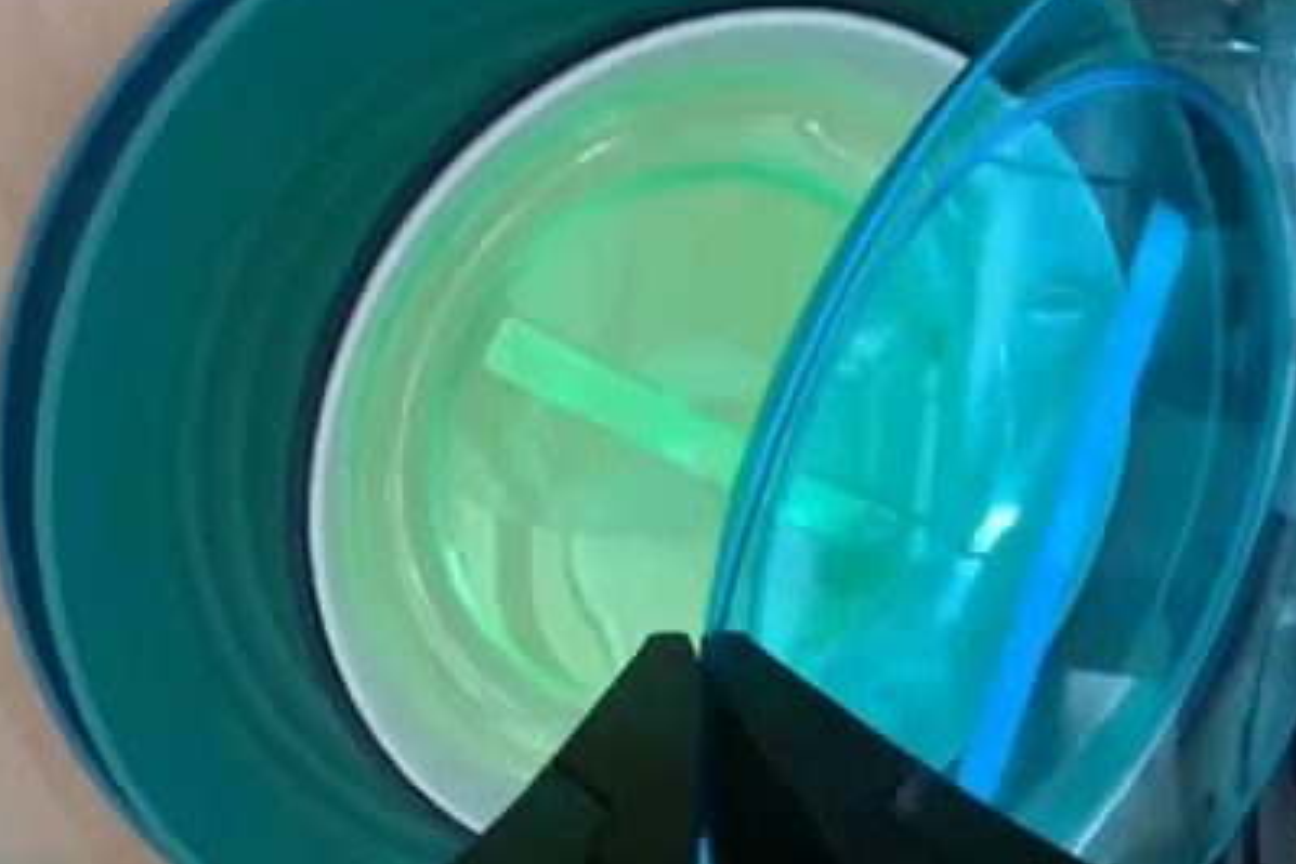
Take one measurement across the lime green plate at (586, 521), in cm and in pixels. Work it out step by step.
Physical span ≈ 15.5 cm
Edge pixels: (392, 758), (740, 10)
Span in pixels = √((740 - 392)² + (758 - 10)²) = 825 px
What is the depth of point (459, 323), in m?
0.20
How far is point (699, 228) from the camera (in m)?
0.21
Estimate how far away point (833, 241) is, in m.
0.22
